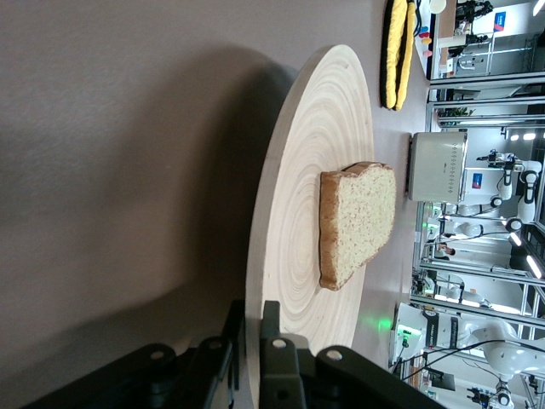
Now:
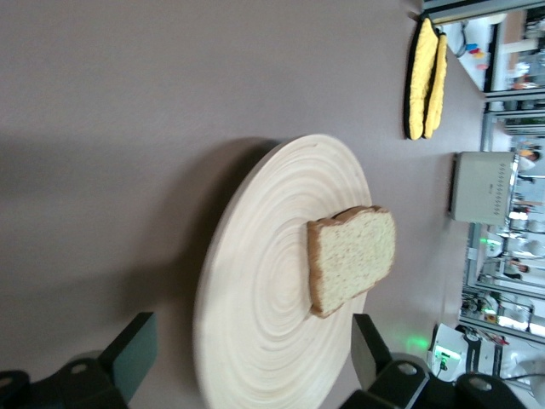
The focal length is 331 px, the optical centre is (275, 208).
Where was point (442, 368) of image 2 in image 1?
[404, 345]
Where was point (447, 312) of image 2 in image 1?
[403, 292]
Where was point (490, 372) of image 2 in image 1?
[447, 344]
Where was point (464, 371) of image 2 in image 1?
[423, 346]
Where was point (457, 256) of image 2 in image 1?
[410, 238]
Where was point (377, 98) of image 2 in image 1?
[365, 52]
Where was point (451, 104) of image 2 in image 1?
[409, 83]
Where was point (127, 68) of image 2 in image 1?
out of view
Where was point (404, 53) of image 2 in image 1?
[383, 12]
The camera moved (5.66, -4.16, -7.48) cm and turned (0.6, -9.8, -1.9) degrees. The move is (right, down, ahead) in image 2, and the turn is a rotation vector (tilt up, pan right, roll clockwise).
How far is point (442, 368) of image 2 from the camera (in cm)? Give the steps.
Same point in image 1: (404, 345)
Lens distortion: small
Corrected for the turn = (404, 345) rotated by (-0.6, 9.8, 1.9) degrees = (470, 367)
Parallax in x = 470 − 442 = 28 px
Pixels from centre = 470 − 275 = 195 px
Depth = (focal length × move right − pixels from centre × move ahead) / parallax = (331 × 5.66 − 195 × (-7.48)) / 28 = (1873.46 − (-1458.6)) / 28 = 3332.06 / 28 = 119.0 cm
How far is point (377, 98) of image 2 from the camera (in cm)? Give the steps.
Same point in image 1: (365, 52)
Lens distortion: small
Corrected for the turn = (365, 52) rotated by (-0.6, 9.8, 1.9) degrees = (434, 50)
Parallax in x = 434 − 377 = 57 px
Pixels from centre = 434 − 275 = 159 px
Depth = (focal length × move right − pixels from centre × move ahead) / parallax = (331 × 5.66 − 159 × (-7.48)) / 57 = (1873.46 − (-1189.32)) / 57 = 3062.78 / 57 = 53.7 cm
